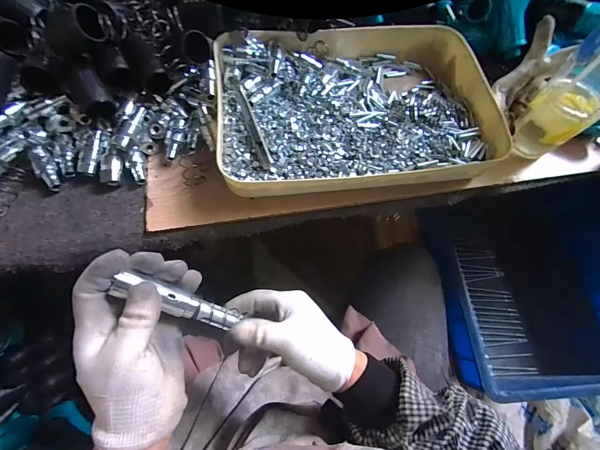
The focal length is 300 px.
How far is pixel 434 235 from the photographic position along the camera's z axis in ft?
2.19

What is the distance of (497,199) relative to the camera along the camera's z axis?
733 mm

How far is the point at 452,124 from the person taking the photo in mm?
380

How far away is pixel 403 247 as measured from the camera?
0.53m

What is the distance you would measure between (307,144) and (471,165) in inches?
7.26

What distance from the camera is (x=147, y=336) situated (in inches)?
9.04

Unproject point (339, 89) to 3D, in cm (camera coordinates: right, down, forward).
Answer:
(5.3, -18.1, 40.6)

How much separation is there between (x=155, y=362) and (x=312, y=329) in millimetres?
135

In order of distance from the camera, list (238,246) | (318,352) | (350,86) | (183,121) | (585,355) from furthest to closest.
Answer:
1. (238,246)
2. (585,355)
3. (350,86)
4. (183,121)
5. (318,352)

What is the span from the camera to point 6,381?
1.714ft

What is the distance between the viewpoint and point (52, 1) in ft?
1.15

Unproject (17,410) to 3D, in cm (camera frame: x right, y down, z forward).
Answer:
(-51.0, 33.5, 54.9)

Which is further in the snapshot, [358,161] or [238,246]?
[238,246]

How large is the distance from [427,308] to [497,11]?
0.43 metres

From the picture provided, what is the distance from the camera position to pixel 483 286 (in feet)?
2.08

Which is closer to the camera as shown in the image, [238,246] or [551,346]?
[551,346]

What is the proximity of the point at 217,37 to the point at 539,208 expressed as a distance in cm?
70.1

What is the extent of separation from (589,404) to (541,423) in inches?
4.56

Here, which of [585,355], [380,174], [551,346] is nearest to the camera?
[380,174]

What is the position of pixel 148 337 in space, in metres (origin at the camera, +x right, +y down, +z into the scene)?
(-0.115, 0.085, 0.230)

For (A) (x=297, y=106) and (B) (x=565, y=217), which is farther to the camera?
(B) (x=565, y=217)

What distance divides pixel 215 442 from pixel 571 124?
1.800 ft

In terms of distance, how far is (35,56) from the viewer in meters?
0.33
